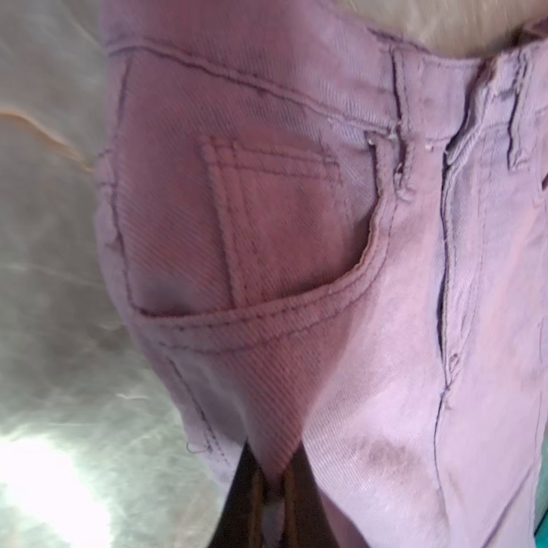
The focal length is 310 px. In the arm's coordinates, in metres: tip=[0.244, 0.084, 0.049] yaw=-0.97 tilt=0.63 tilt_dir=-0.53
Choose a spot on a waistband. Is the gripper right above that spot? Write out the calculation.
Waistband: at (295, 48)
Spot straight below the gripper: (220, 383)
Error right in the image ≈ 0.031 m
Error up in the image ≈ 0.119 m
Image right, in the arm's axes = (cos(yaw), sin(yaw)) = (cos(-0.97), sin(-0.97)) = (0.565, -0.825)
Image up, in the arm's axes = (-sin(yaw), cos(yaw)) = (0.825, 0.565)
Move = error right * image right + error up * image up = 0.031 * (0.565, -0.825) + 0.119 * (0.825, 0.565) = (0.116, 0.042) m
Goal = tip + move = (0.244, 0.084) + (0.116, 0.042) = (0.360, 0.126) m
Length of the move = sqrt(0.116^2 + 0.042^2) = 0.123 m
Lined up (within 0.02 m)? 0.123 >= 0.02, so no
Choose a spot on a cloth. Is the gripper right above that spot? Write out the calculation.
Cloth: at (331, 153)
Spot straight below the gripper: (220, 383)
Error right in the image ≈ 0.049 m
Error up in the image ≈ 0.087 m
Image right, in the arm's axes = (cos(yaw), sin(yaw)) = (cos(-0.97), sin(-0.97)) = (0.565, -0.825)
Image up, in the arm's axes = (-sin(yaw), cos(yaw)) = (0.825, 0.565)
Move = error right * image right + error up * image up = 0.049 * (0.565, -0.825) + 0.087 * (0.825, 0.565) = (0.099, 0.009) m
Goal = tip + move = (0.244, 0.084) + (0.099, 0.009) = (0.343, 0.093) m
Length of the move = sqrt(0.099^2 + 0.009^2) = 0.099 m
Lined up (within 0.02 m)? 0.099 >= 0.02, so no
